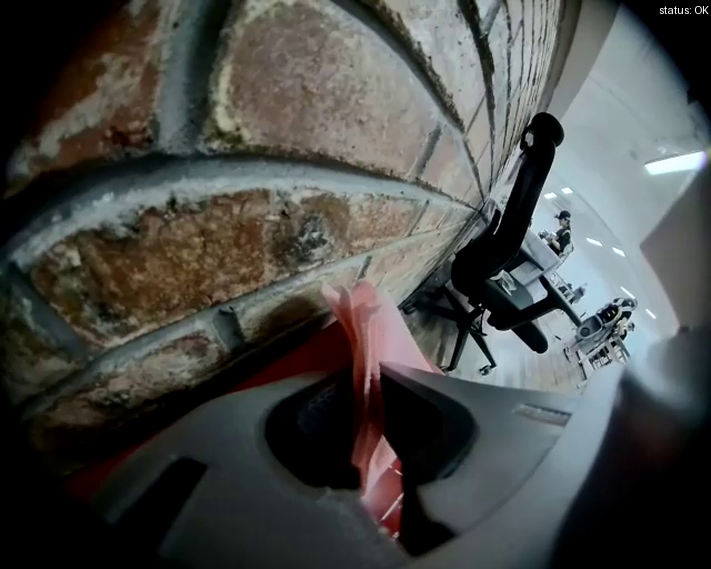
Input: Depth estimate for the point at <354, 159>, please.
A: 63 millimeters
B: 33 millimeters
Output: A
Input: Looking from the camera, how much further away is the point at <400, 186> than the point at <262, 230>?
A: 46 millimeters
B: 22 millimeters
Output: A
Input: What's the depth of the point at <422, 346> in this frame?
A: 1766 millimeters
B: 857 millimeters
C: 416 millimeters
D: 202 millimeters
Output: B
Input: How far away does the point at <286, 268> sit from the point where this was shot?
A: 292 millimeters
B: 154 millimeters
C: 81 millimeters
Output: C
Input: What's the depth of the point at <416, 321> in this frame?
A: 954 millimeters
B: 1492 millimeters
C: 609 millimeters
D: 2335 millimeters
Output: A
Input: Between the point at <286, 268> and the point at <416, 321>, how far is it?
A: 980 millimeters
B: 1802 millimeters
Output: A
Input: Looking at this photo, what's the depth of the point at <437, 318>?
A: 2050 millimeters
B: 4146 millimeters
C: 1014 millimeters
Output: C
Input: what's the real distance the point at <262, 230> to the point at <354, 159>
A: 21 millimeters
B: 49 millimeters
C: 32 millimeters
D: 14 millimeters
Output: B
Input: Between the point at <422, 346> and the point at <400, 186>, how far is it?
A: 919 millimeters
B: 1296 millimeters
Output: A
